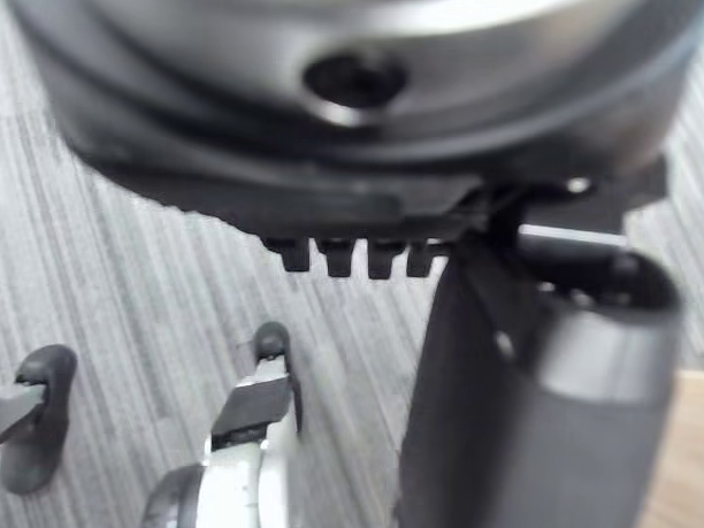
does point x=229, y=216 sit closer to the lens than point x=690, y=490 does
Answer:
yes
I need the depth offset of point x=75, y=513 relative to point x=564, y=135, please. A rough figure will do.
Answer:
0.46 metres, approximately.
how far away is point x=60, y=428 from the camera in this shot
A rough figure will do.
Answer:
Around 0.51 metres.
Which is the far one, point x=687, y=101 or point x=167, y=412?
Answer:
The more distant is point x=687, y=101.
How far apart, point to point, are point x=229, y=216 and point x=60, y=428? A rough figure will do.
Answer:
The distance is about 0.66 metres.
